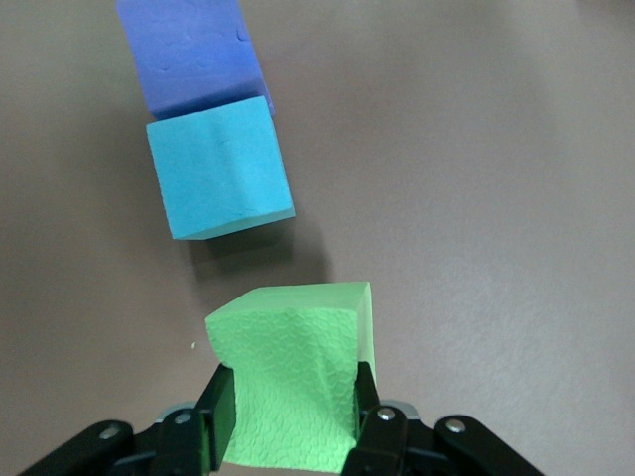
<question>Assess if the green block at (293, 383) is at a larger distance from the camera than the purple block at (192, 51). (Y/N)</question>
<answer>N</answer>
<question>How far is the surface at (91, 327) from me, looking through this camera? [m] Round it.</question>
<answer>around 0.26 meters</answer>
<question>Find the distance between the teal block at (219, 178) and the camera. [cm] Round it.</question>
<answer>around 19 centimeters</answer>
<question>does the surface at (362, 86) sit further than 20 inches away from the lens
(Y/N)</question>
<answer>N</answer>
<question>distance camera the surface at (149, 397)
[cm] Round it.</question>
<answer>around 25 centimeters</answer>
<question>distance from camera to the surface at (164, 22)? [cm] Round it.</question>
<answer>around 19 centimeters</answer>
